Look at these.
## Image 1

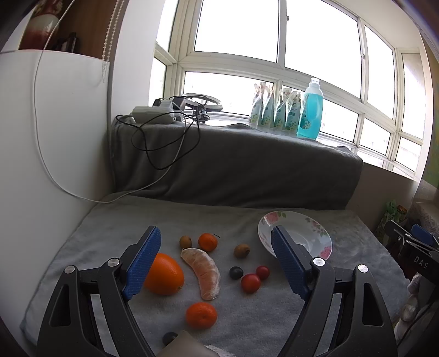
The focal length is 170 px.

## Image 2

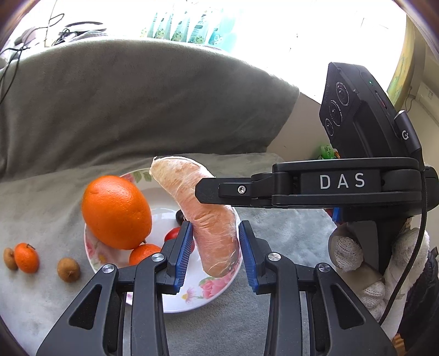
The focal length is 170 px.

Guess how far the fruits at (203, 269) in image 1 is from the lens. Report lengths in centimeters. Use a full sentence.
From where the picture was taken, the fruits at (203, 269) in image 1 is about 25.3 cm away.
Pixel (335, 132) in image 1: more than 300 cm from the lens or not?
no
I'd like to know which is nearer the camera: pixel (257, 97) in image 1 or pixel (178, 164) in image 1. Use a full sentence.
Of pixel (257, 97) in image 1 and pixel (178, 164) in image 1, nearest the camera position is pixel (178, 164) in image 1.
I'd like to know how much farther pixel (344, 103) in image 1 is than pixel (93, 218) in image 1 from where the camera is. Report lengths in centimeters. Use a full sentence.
Taking pixel (93, 218) in image 1 as the reference, pixel (344, 103) in image 1 is farther away by 66.9 cm.
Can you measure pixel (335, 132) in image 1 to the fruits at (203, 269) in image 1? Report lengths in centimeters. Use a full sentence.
The distance separating pixel (335, 132) in image 1 and the fruits at (203, 269) in image 1 is roughly 150.3 cm.
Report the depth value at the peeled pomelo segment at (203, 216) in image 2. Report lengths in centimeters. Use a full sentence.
Looking through the camera, the peeled pomelo segment at (203, 216) in image 2 is about 11.7 cm away.
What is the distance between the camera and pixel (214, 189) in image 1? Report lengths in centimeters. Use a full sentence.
Looking through the camera, pixel (214, 189) in image 1 is about 46.9 cm away.
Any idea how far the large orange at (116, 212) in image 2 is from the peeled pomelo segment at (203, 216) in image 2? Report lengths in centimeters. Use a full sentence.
Between the large orange at (116, 212) in image 2 and the peeled pomelo segment at (203, 216) in image 2, the distance is 7.1 cm.
